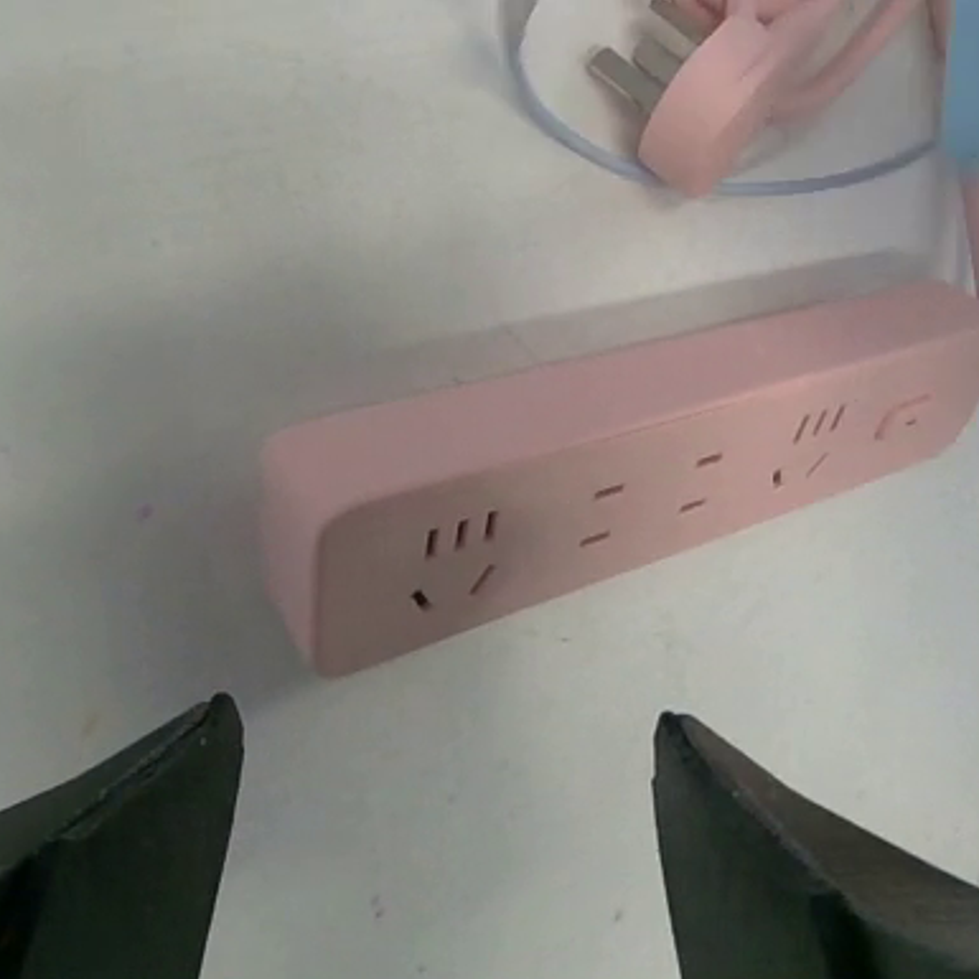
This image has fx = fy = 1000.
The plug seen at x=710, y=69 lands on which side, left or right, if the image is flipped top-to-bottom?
Right
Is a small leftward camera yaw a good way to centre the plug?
No
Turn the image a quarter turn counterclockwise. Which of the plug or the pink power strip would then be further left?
The plug
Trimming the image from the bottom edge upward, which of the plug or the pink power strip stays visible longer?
The plug
